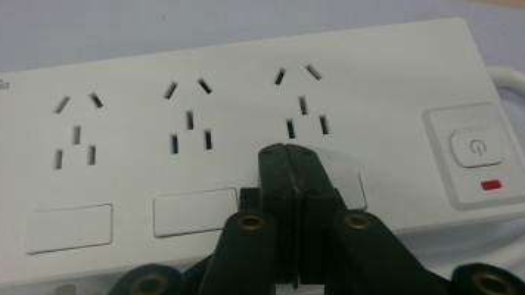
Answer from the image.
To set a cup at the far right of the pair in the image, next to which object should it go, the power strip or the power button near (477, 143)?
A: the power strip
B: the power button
B
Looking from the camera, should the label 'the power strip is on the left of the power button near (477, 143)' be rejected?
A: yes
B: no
B
